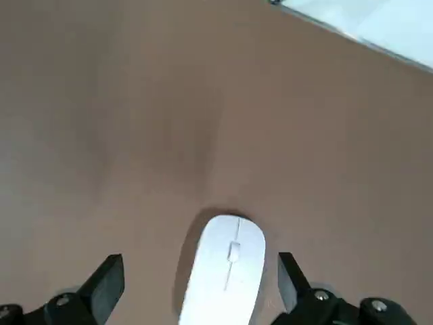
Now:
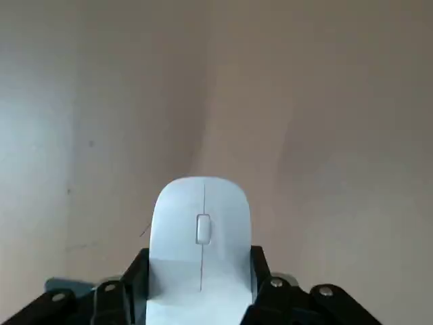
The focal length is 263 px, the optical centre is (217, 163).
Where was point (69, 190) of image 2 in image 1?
out of view
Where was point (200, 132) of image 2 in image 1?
[33, 248]
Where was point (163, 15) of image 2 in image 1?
[11, 130]
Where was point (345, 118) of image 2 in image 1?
[183, 245]
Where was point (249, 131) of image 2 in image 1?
[88, 251]
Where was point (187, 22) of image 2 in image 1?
[36, 140]
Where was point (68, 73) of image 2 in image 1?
out of view
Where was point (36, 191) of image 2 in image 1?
out of view
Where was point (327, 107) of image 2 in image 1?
[166, 233]
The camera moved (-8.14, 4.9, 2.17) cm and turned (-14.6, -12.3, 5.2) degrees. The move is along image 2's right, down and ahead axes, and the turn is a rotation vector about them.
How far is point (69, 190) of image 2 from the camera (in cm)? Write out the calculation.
Same point in image 1: out of view, so can't triangulate
Estimated depth ≈ 25.6 cm
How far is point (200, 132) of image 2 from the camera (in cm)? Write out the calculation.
Same point in image 1: (33, 248)
Lens distortion: small
Without the rotation = (33, 248) rotated by (14.6, 12.3, -5.2) degrees = (118, 184)
Parallax in x = 118 - 200 = -82 px
Pixels from centre = 118 - 217 = -99 px
Depth = (focal length · move right - pixels from centre · move ahead) / parallax = (263 · (-8.14) - (-99) · 2.17) / (-82) = (-2140.82 - (-214.83)) / (-82) = -1925.99 / (-82) = 23.5 cm
